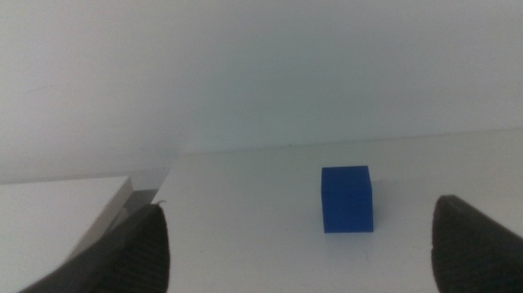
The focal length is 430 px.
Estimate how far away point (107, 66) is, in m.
0.61
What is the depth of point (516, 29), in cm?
57.0
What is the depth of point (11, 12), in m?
0.59
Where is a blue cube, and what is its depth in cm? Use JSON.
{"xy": [346, 182], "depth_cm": 44.2}
